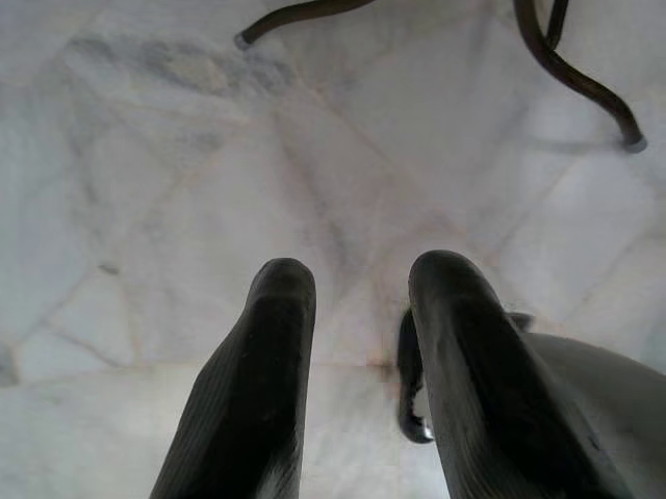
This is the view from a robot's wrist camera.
[INFO] camera-to-point (141, 149) distance (inches): 26.6
[INFO] range to point (562, 279) (inches): 24.5
[INFO] point (73, 115) camera distance (inches): 27.2
[INFO] point (453, 233) z-depth (inches): 25.1
[INFO] camera range to point (27, 35) (inches): 28.5
[INFO] point (452, 236) distance from lens (inches): 25.0
